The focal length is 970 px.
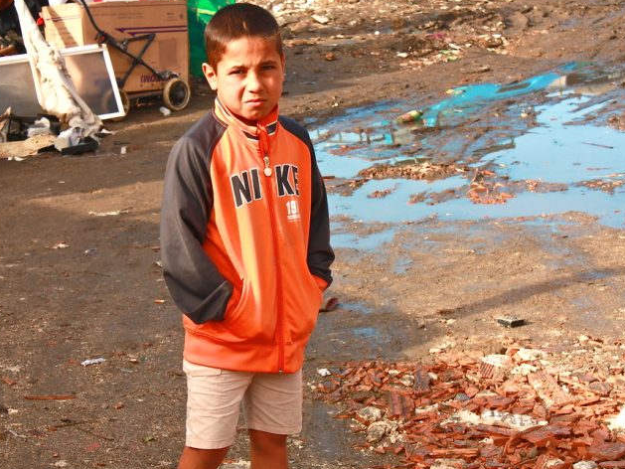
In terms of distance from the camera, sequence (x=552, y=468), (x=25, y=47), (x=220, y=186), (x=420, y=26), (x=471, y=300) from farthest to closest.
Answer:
(x=420, y=26) > (x=25, y=47) > (x=471, y=300) > (x=552, y=468) > (x=220, y=186)

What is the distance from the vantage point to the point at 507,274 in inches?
246

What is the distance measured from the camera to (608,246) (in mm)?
6682

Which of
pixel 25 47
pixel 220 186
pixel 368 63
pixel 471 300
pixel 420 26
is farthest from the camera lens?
pixel 420 26

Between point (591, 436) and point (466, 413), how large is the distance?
1.87 ft

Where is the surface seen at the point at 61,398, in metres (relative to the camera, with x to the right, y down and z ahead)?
(-1.16, 0.76, 4.48)

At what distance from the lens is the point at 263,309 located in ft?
9.29

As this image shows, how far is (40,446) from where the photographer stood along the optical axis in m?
3.97

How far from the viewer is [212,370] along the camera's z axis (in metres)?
2.88

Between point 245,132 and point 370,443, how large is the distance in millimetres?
1777

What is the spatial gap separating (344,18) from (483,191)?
45.7 feet

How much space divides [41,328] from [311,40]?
14.9 m

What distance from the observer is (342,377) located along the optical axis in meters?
4.81

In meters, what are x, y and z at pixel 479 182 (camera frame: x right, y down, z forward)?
(1.49, -0.46, 8.70)

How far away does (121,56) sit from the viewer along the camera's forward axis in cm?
1255

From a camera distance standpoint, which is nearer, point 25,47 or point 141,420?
point 141,420

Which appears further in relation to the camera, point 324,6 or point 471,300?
point 324,6

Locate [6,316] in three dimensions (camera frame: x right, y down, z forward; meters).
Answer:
(-1.77, 0.47, 5.62)

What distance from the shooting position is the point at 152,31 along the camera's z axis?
42.4ft

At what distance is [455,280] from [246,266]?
359 cm

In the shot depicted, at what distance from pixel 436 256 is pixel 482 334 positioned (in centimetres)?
148

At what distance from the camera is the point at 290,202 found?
9.68ft
